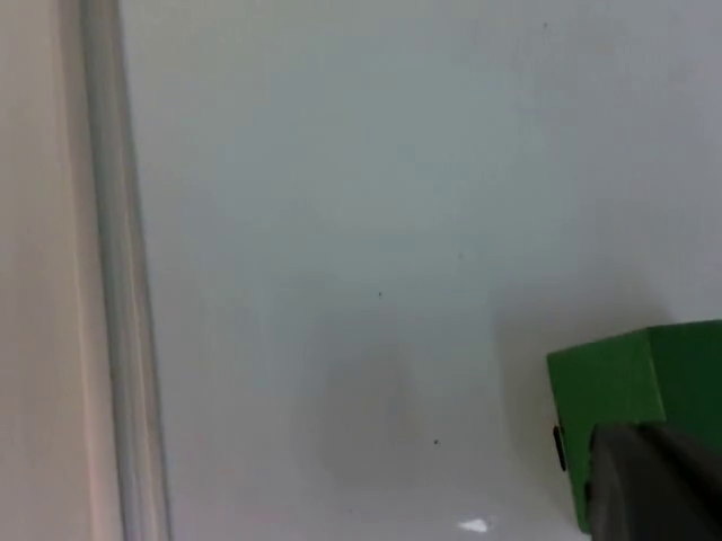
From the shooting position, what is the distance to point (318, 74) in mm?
221

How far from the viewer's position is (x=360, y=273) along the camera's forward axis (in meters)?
0.204

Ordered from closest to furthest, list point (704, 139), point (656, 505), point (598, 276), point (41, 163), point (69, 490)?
1. point (656, 505)
2. point (69, 490)
3. point (41, 163)
4. point (598, 276)
5. point (704, 139)

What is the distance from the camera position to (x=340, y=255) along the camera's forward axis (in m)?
0.204

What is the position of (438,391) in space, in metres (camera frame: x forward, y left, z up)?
(0.198, -0.021, -0.031)

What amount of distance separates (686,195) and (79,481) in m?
0.204

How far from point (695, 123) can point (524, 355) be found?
0.108 meters

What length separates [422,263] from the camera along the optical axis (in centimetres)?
20.9

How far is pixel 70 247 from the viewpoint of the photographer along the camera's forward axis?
7.58 inches

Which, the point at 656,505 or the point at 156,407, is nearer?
the point at 656,505

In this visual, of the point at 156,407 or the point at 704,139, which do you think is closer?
the point at 156,407

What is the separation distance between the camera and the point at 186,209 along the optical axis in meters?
0.200

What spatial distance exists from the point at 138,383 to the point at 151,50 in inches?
4.02

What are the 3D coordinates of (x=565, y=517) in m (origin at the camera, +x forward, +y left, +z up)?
(0.195, -0.056, -0.066)

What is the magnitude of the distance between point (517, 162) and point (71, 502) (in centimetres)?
16.2

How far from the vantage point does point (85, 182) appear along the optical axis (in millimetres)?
198

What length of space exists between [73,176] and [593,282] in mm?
158

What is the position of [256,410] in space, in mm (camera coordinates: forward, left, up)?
(187, 29, -35)

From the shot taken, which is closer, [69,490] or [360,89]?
[69,490]

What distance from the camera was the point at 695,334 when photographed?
0.520 ft

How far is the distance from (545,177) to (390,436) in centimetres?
9.8

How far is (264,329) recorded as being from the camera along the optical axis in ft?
0.636

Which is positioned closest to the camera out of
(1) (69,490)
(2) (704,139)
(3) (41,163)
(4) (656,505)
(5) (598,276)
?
(4) (656,505)
